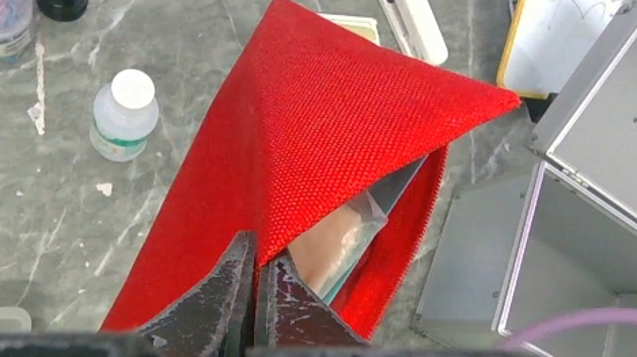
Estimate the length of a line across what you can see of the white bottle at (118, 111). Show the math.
Actual size ~ 4.6 cm
Edges: (94, 100), (153, 129)
Size in the image = sqrt((153 - 94)**2 + (129 - 100)**2) = 66 px
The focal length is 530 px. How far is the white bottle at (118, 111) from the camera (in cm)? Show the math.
Depth = focal length * actual size / size in the image = 530 * 4.6 / 66 = 36.9 cm
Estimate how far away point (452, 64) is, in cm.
60.4
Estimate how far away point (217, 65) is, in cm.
49.4
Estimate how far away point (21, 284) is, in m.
0.394
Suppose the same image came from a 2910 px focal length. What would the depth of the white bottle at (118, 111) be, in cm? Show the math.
Depth = focal length * actual size / size in the image = 2910 * 4.6 / 66 = 202.8 cm
